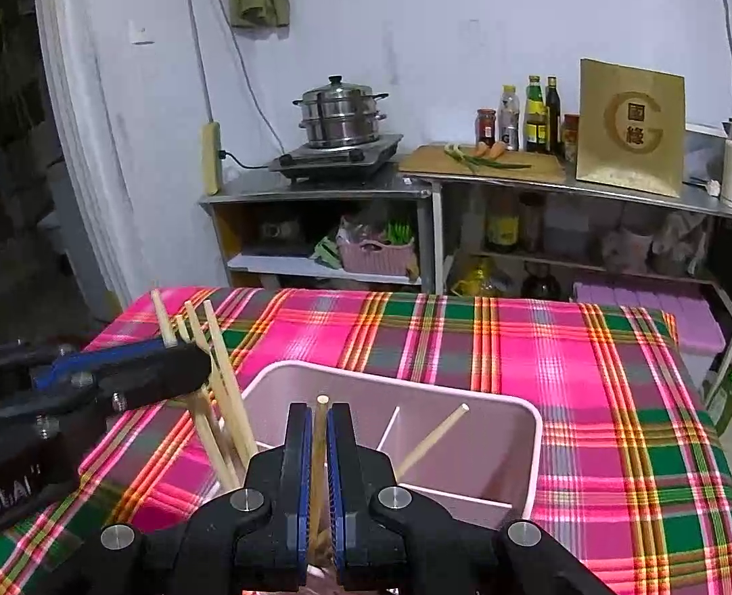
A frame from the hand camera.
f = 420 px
Which one is less deep in the scene, the surface at (29, 170) or the surface at (105, 259)?
The surface at (105, 259).

Which is closer to where the photo was taken from, the surface at (390, 204) or the surface at (12, 577)?
Going with the surface at (12, 577).

For my depth test, please say which of the surface at (362, 3) and the surface at (1, 239) is the farther object.
That's the surface at (1, 239).

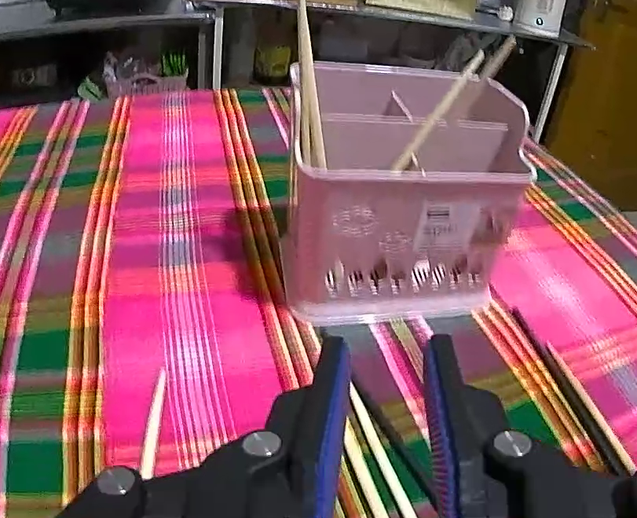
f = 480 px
Which one is less deep in the scene, the surface at (599, 149) or the surface at (302, 321)?
The surface at (302, 321).

Which is closer to where the photo was taken from, the plaid tablecloth at (38, 284) or the surface at (4, 27)?
Going with the plaid tablecloth at (38, 284).

For my depth test, please say which of the surface at (619, 409) and the surface at (82, 460) is the farther object.
That's the surface at (619, 409).

